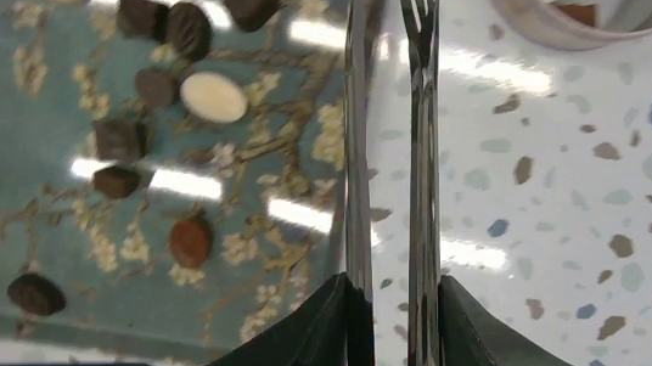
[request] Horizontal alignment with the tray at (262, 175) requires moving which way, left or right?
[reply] left
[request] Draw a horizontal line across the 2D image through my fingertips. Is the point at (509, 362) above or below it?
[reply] below
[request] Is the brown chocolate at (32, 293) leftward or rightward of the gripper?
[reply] left
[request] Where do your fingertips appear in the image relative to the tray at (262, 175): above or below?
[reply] below
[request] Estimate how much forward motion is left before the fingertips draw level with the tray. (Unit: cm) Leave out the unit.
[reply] 16
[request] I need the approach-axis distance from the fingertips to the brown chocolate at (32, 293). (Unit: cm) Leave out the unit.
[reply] 10
